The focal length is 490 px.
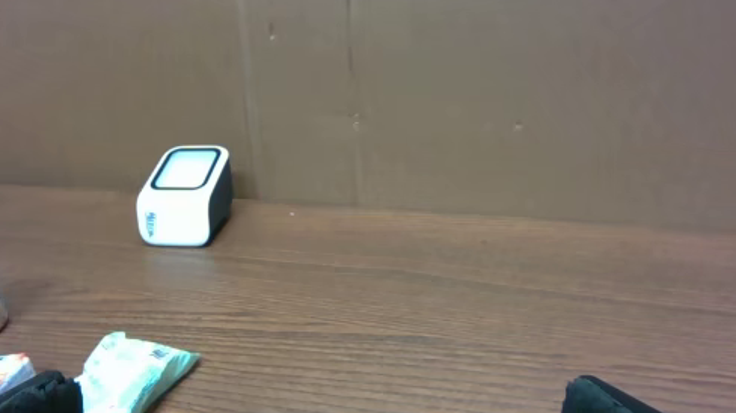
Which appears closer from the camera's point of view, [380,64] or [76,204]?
[380,64]

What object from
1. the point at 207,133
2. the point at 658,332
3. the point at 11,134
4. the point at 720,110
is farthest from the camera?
the point at 11,134

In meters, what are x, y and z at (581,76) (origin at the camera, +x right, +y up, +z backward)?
(0.228, 0.140, -0.545)

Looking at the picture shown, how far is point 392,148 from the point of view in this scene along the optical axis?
24.59 inches

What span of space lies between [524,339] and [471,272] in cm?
11.0

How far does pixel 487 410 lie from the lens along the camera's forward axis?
0.33 metres

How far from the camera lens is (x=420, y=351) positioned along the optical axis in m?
0.39

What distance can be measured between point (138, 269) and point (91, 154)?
0.34 m

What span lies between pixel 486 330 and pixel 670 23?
36.0 cm

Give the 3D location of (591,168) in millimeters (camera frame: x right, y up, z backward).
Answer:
(255, 44, -580)

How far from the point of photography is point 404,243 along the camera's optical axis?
56.3 cm

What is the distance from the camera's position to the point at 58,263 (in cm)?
53.0

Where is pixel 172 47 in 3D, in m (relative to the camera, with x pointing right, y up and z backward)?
(-0.262, 0.213, -0.640)

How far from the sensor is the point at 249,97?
2.103ft

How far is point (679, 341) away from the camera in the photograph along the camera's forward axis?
1.312 ft

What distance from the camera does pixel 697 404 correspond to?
33.9 centimetres

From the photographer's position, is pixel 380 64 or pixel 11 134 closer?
pixel 380 64

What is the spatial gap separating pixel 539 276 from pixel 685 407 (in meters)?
0.17

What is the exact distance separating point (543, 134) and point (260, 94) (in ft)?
1.16

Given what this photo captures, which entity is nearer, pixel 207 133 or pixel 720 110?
pixel 720 110

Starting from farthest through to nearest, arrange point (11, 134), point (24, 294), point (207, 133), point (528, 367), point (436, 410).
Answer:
point (11, 134)
point (207, 133)
point (24, 294)
point (528, 367)
point (436, 410)

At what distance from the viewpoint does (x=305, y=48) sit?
1.967 ft

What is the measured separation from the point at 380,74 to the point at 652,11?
281 mm
